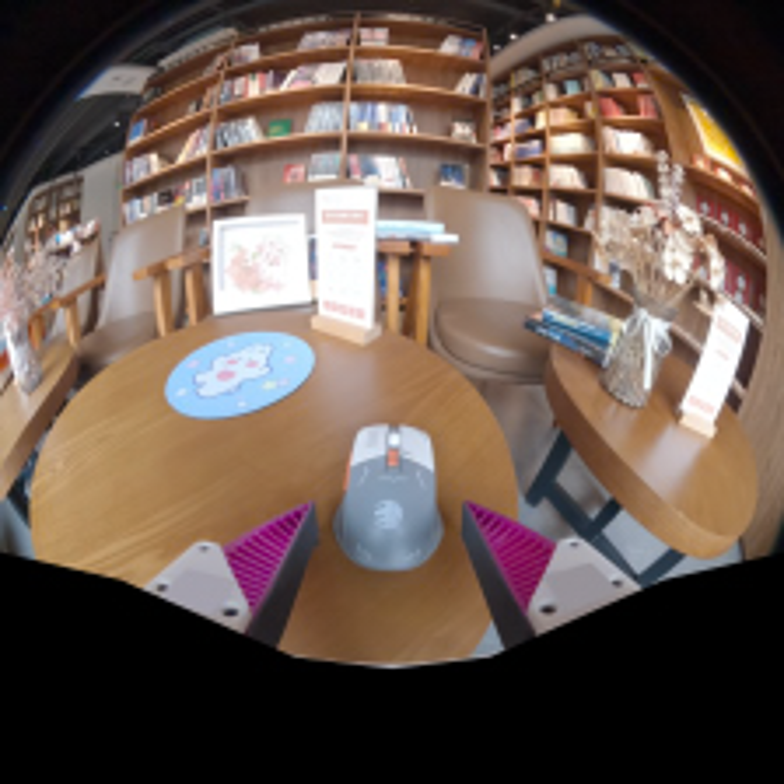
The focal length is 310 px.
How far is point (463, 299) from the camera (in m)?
0.97
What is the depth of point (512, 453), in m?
1.08
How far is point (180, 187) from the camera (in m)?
1.34
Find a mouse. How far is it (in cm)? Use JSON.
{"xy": [386, 519], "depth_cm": 16.6}
